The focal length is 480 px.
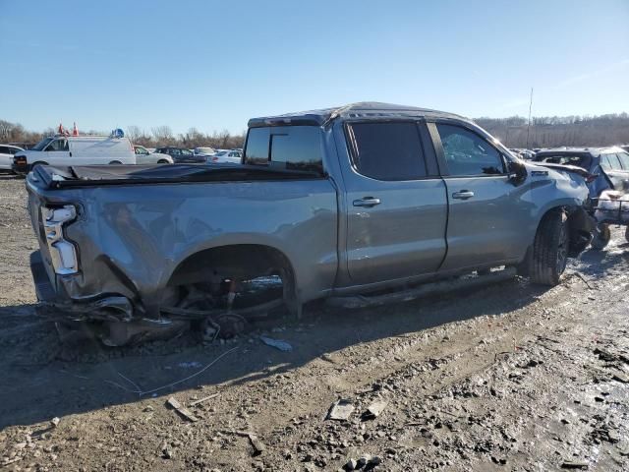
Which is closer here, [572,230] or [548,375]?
[548,375]

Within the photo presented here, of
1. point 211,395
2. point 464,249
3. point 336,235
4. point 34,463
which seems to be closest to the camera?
point 34,463

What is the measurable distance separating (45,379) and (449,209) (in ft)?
11.7

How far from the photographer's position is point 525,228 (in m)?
5.20

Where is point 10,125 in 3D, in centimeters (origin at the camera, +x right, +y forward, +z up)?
(-3862, 6088, 1404)

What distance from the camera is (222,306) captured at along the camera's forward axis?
4.08 m

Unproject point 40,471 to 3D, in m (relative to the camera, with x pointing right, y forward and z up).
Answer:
(-1.34, 2.36, -1.16)

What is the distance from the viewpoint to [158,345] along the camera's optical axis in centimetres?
375

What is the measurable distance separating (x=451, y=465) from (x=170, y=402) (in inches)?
67.4

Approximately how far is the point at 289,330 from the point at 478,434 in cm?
190

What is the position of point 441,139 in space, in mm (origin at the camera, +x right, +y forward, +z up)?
(1258, 4738, 957)

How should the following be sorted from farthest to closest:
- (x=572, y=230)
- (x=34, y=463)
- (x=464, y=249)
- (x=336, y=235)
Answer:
1. (x=572, y=230)
2. (x=464, y=249)
3. (x=336, y=235)
4. (x=34, y=463)

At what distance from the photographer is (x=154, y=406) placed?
118 inches

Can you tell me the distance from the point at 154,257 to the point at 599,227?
7.60 m

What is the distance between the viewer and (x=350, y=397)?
123 inches

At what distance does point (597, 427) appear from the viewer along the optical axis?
9.24 feet

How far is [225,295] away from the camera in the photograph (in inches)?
161

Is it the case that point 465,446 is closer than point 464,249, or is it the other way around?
point 465,446

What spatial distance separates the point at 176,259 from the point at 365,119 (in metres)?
2.11

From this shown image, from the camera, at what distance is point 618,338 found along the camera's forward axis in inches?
163

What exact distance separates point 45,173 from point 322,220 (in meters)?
2.08

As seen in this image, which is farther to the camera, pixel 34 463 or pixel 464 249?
pixel 464 249

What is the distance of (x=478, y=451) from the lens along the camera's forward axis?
257 cm
